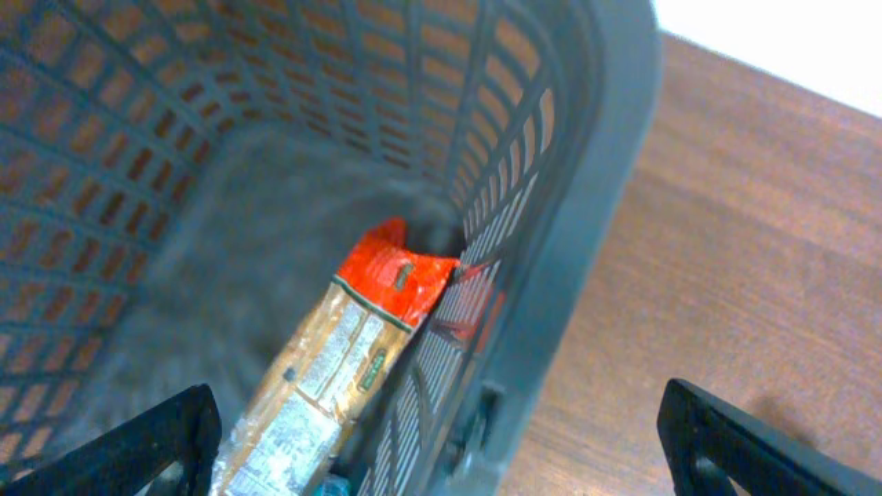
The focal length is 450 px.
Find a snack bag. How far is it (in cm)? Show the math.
Position in the image: (332, 365)
Endpoints: (288, 344), (370, 397)
Apparent size = sqrt((370 - 288)^2 + (397 - 344)^2) = 98 px
True size: about 7.3 cm
Depth = focal length * true size / apparent size = 450 * 7.3 / 98 = 33.5 cm
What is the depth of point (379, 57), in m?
0.260
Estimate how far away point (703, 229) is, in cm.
41.3
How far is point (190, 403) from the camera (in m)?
0.086
